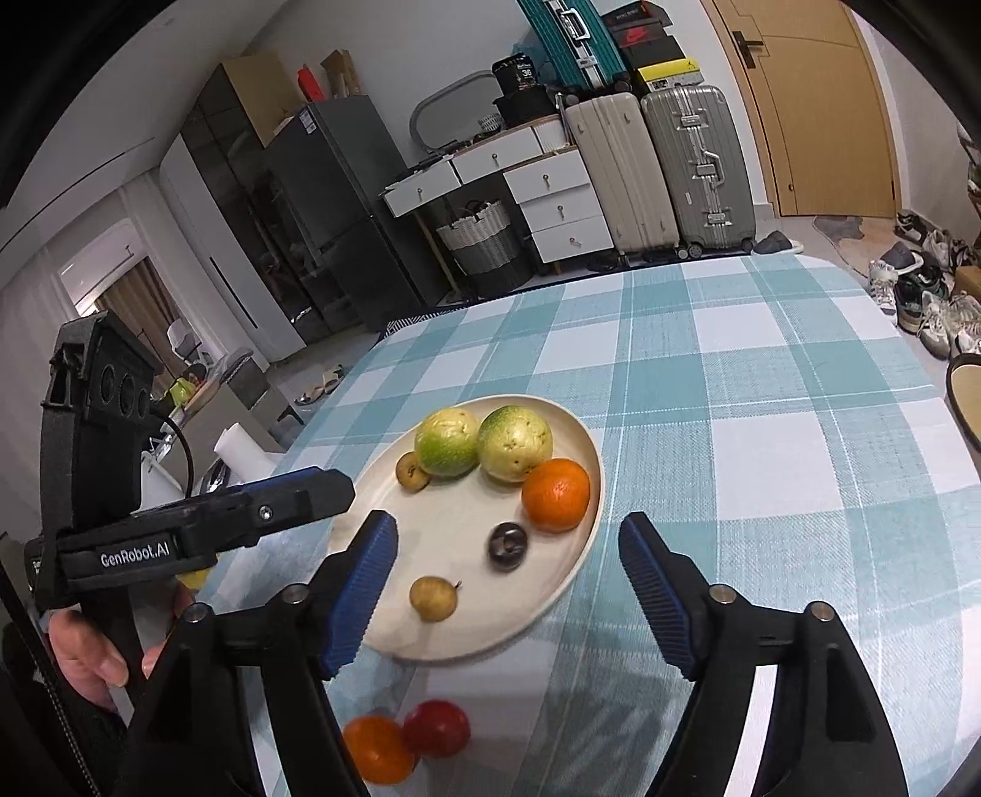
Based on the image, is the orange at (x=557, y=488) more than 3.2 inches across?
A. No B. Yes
A.
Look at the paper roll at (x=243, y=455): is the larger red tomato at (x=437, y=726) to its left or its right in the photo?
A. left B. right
B.
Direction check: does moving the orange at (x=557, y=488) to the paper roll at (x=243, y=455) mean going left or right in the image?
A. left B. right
A.
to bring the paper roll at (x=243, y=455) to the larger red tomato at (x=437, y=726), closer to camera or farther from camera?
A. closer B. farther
A.
